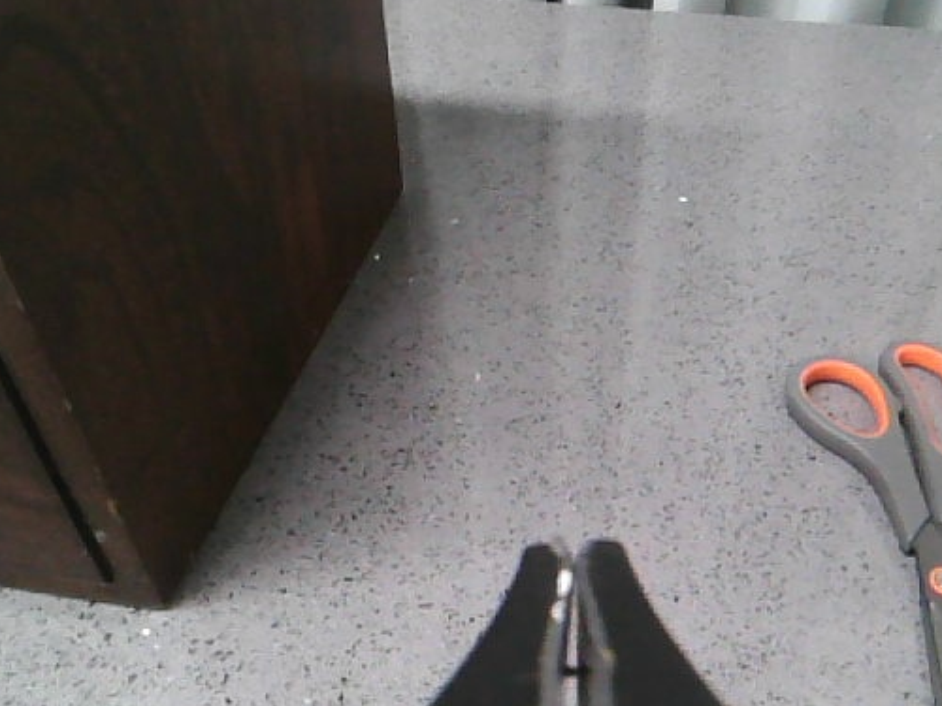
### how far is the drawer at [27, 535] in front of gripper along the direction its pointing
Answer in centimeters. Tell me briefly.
About 13.8 centimetres, forward only.

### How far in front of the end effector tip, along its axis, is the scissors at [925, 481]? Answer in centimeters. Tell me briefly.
About 19.5 centimetres, forward only.

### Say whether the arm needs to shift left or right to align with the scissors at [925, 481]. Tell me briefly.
Hmm, right.

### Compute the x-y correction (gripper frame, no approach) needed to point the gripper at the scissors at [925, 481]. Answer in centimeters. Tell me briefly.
Shift 12.6 centimetres right and 8.7 centimetres down.

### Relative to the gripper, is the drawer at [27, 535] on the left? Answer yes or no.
yes

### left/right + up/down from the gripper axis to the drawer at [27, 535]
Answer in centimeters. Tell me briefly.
The gripper should go 15.9 centimetres left and 7.2 centimetres down.

